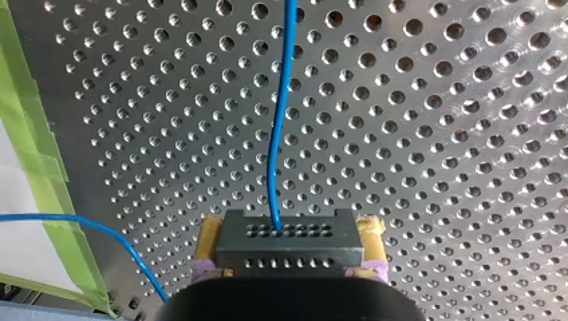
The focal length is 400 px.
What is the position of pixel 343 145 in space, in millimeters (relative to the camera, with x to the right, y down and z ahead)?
(37, -17, 260)

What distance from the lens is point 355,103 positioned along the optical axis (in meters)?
0.239

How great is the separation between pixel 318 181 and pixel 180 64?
0.119 meters

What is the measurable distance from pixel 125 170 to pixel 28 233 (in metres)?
0.176

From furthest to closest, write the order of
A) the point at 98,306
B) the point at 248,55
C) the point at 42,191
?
the point at 98,306, the point at 42,191, the point at 248,55

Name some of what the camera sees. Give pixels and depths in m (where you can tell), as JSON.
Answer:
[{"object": "blue cable", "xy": [276, 134]}, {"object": "perforated table", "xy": [436, 134], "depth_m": 0.241}, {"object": "dark connector", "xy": [288, 253], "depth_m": 0.112}]

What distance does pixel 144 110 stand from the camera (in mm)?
276

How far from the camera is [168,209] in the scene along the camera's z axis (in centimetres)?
33.7

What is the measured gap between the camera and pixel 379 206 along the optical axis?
286 mm

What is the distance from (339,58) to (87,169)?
0.225 metres

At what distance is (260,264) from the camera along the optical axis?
4.52 inches

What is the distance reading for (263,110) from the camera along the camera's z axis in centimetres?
26.0

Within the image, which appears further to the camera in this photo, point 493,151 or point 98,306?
point 98,306

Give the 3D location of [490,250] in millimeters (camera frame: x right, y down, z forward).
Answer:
(148, 57, 292)

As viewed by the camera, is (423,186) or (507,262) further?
(507,262)

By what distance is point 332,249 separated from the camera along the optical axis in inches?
4.39

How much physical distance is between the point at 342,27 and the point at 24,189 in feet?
1.047

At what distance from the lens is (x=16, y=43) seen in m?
0.264
